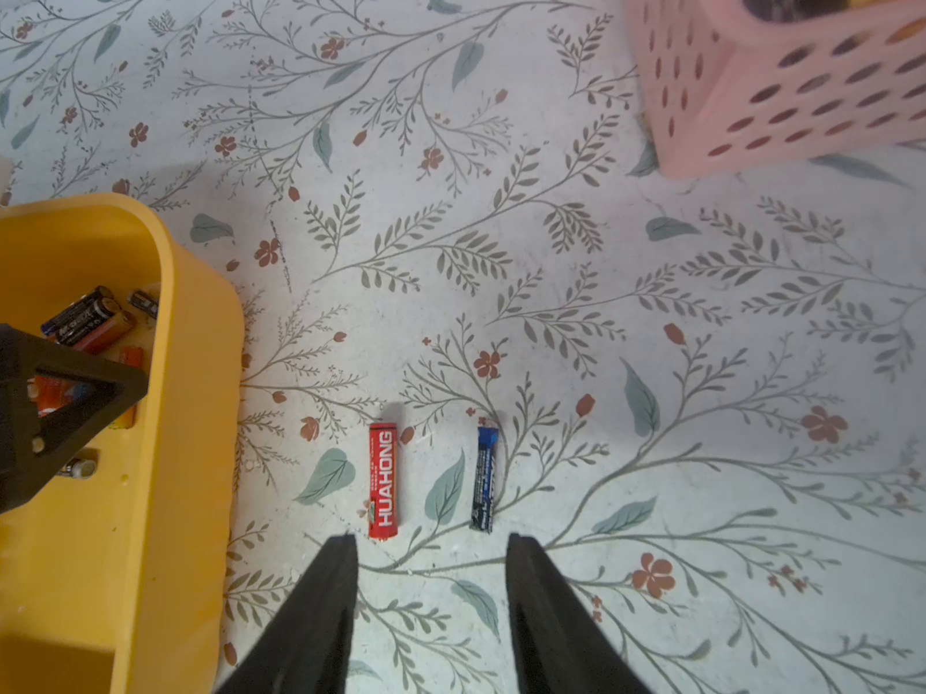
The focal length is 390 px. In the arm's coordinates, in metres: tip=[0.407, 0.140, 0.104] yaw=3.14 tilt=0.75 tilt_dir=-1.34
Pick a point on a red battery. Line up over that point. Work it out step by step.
Red battery: pixel (384, 480)
Going straight down, the gripper lands at: (469, 512)
Offset right in the picture ≈ -0.039 m
Offset up in the picture ≈ 0.012 m
Picture right, in the arm's axes = (cos(yaw), sin(yaw)) = (cos(3.14), sin(3.14)) = (-1.000, 0.002)
Picture up, in the arm's axes = (-sin(yaw), cos(yaw)) = (-0.002, -1.000)
Move = offset right × picture right + offset up × picture up = -0.039 × (-1.000, 0.002) + 0.012 × (-0.002, -1.000) = (0.039, -0.012) m
New position = tip + move = (0.407, 0.140) + (0.039, -0.012) = (0.446, 0.128) m
Length of the move = √(0.039² + (-0.012)²) = 0.041 m
Lined up before the move (within 0.02 m)? 0.041 ≥ 0.02, so no
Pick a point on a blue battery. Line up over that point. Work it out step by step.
Blue battery: pixel (482, 477)
Going straight down, the gripper lands at: (469, 512)
Offset right in the picture ≈ 0.006 m
Offset up in the picture ≈ 0.013 m
Picture right, in the arm's axes = (cos(yaw), sin(yaw)) = (cos(3.14), sin(3.14)) = (-1.000, 0.002)
Picture up, in the arm's axes = (-sin(yaw), cos(yaw)) = (-0.002, -1.000)
Move = offset right × picture right + offset up × picture up = 0.006 × (-1.000, 0.002) + 0.013 × (-0.002, -1.000) = (-0.006, -0.013) m
New position = tip + move = (0.407, 0.140) + (-0.006, -0.013) = (0.401, 0.127) m
Length of the move = √((-0.006)² + (-0.013)²) = 0.014 m
Lined up before the move (within 0.02 m)? 0.014 < 0.02, so yes
